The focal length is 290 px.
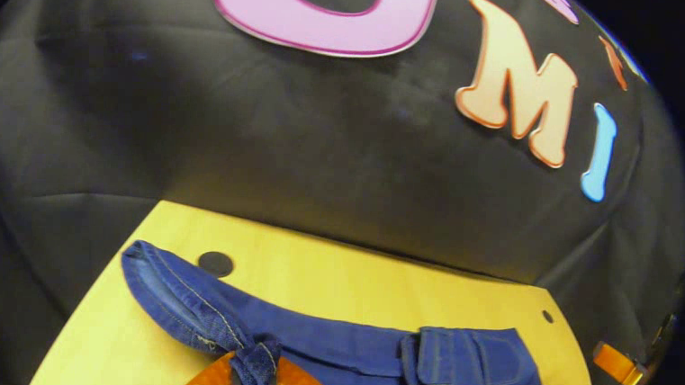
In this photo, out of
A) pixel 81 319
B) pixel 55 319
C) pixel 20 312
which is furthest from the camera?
pixel 55 319

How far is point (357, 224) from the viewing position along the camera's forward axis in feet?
1.71

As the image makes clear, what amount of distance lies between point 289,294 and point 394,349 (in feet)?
0.58

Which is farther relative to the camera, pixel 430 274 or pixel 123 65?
pixel 430 274

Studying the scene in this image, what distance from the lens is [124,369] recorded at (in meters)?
0.16

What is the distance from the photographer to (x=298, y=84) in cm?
36.2

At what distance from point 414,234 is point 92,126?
24.34 inches

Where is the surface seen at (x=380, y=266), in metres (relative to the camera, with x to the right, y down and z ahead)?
(0.077, 0.156, 0.533)

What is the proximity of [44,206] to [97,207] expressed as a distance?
13.7cm

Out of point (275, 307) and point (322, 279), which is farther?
point (322, 279)

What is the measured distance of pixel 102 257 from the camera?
468 mm

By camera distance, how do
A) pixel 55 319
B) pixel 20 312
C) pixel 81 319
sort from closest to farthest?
1. pixel 81 319
2. pixel 20 312
3. pixel 55 319

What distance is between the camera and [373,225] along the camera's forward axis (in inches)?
20.65

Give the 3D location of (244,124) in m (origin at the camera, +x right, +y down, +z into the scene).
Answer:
(-0.133, -0.114, 0.387)

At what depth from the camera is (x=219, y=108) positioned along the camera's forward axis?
366 mm

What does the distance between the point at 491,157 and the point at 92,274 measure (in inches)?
36.16

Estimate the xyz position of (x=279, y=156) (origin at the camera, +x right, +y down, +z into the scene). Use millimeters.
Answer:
(-92, -64, 426)

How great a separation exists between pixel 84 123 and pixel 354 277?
55.3 cm

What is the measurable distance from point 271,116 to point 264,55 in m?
0.10

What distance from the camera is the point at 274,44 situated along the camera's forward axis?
1.069 ft

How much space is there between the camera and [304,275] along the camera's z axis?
0.43 metres

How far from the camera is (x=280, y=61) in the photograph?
341 mm

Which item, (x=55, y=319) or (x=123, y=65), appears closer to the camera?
(x=123, y=65)
